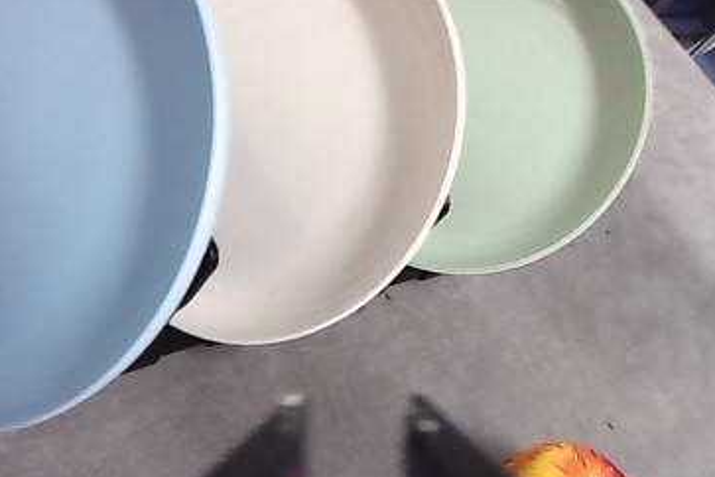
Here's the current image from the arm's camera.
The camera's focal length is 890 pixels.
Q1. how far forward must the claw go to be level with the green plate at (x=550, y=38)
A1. About 0.423 meters.

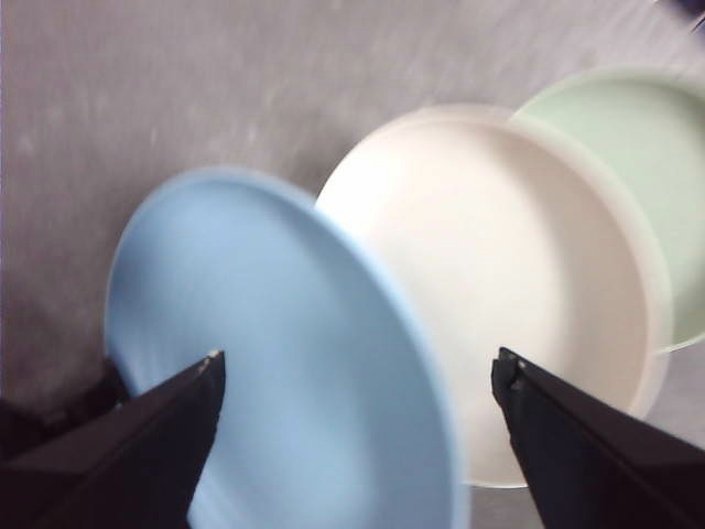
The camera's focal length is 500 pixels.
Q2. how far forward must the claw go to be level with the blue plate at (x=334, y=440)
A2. About 0.058 meters.

